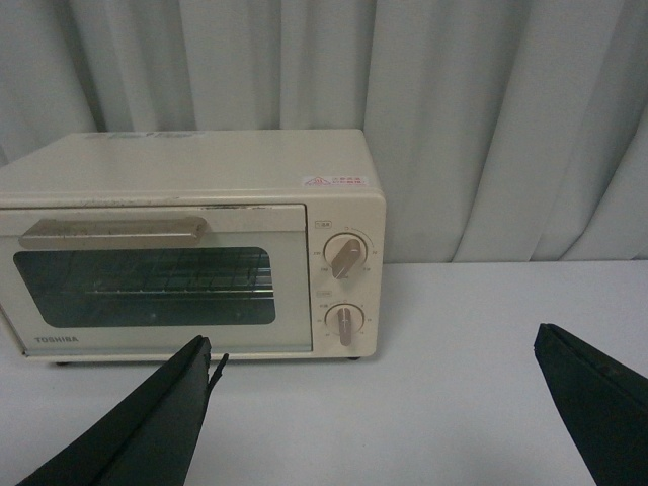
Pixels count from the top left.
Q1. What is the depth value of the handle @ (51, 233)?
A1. ~0.295 m

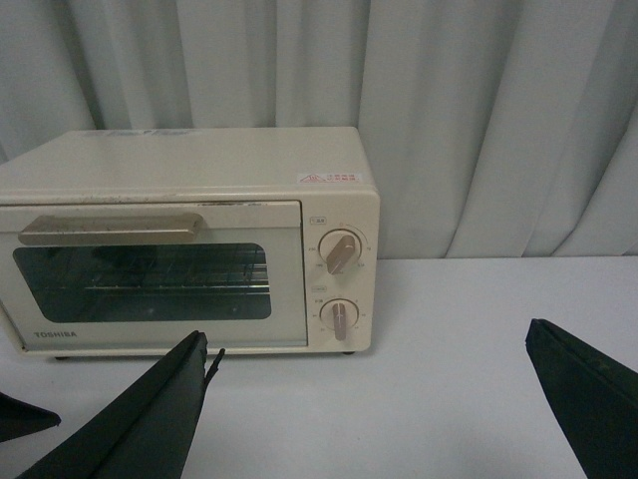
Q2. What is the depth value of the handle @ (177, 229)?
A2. ~0.293 m

